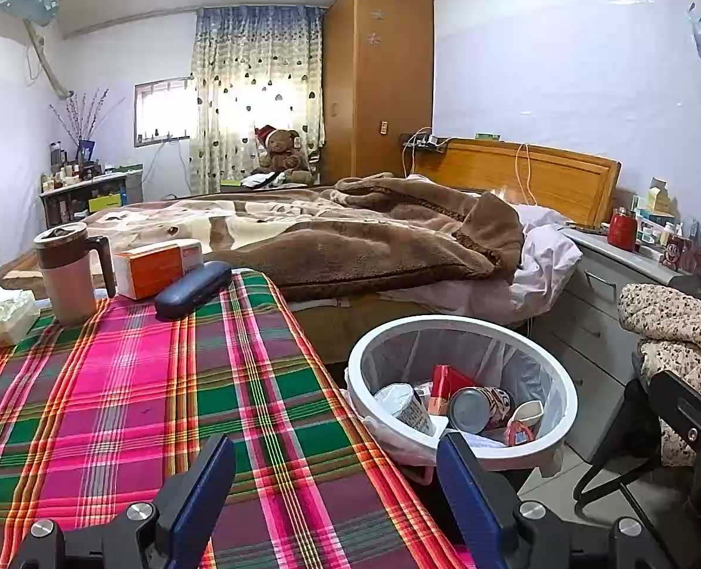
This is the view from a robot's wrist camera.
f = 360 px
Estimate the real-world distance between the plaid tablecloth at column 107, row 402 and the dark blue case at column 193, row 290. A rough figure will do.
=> I get 217 millimeters.
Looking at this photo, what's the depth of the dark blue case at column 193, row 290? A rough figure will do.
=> Close to 463 millimeters.
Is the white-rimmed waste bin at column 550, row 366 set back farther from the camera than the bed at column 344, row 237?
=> no
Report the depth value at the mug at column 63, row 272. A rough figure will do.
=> Its depth is about 381 millimeters.
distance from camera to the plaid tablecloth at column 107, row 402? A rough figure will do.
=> The depth is 270 millimeters.
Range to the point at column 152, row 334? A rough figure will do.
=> 389 millimeters or so.
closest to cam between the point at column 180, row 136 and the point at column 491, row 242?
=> That's the point at column 491, row 242.
